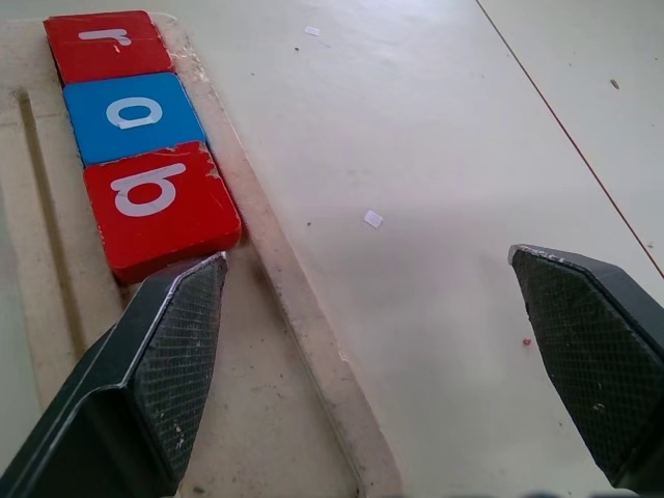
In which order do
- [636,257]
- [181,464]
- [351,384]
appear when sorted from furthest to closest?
1. [636,257]
2. [351,384]
3. [181,464]

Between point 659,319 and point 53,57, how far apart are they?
0.536ft

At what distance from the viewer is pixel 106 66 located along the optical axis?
0.118 metres

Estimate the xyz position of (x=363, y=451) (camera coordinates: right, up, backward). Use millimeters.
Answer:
(8, -43, -87)

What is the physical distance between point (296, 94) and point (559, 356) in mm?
117

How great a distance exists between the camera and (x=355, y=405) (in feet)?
0.302

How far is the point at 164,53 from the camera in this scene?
0.127 metres

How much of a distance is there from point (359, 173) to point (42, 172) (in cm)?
9.0

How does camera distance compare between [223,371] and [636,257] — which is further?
[636,257]

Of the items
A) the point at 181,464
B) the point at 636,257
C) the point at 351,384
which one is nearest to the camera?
the point at 181,464

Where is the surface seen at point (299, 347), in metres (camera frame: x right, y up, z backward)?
(-0.007, -0.024, -0.098)

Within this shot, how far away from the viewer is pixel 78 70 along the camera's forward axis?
116 mm

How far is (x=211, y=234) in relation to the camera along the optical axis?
0.317 ft

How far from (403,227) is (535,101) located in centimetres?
10.3

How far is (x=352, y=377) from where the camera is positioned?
96 millimetres

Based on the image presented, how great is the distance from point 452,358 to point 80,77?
0.421 feet

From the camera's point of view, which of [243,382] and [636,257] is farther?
[636,257]

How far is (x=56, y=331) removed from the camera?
0.086m

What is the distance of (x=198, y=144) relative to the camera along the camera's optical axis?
0.110 m

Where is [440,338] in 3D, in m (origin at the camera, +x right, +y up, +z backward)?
(0.030, -0.024, -0.107)

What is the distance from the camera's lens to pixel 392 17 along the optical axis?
0.619ft

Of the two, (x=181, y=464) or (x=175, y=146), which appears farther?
(x=175, y=146)

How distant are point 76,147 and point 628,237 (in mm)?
179
